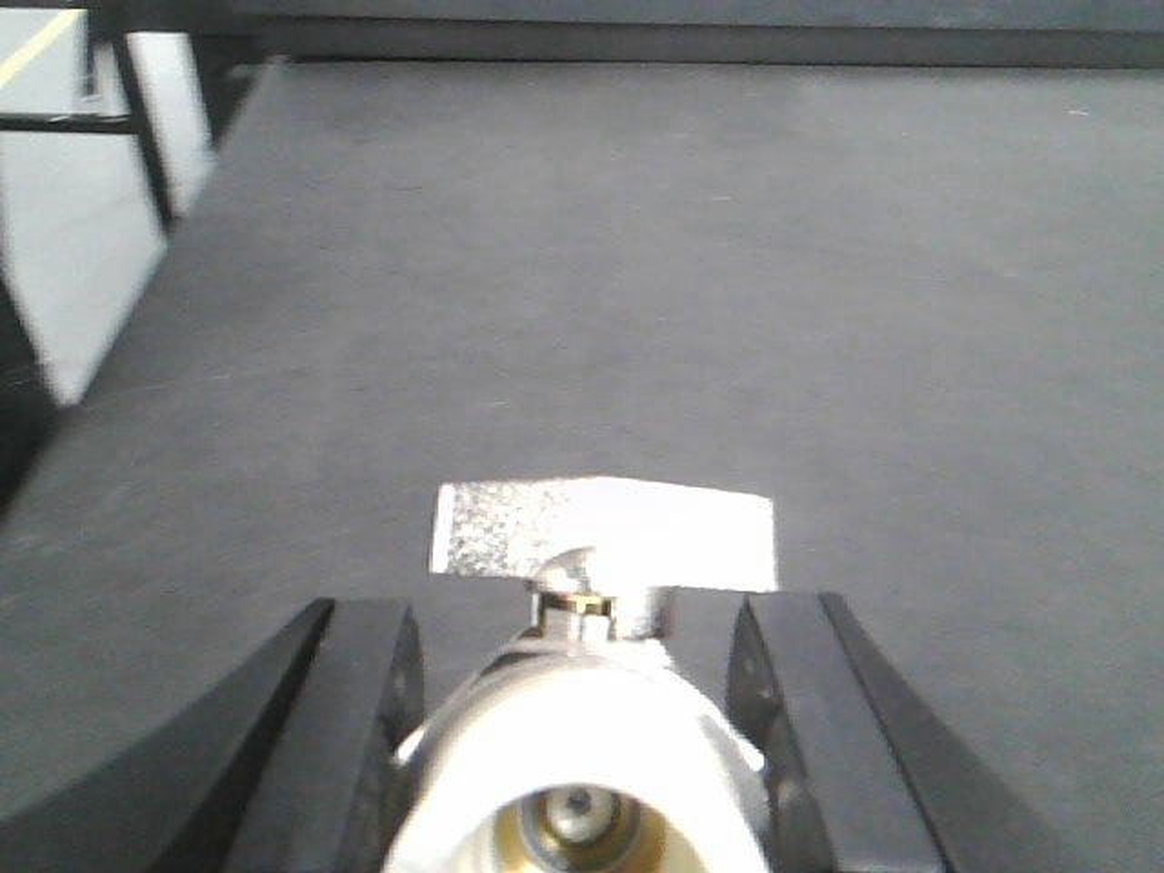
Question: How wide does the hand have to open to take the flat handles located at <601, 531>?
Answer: Best guess: 1.6 centimetres.

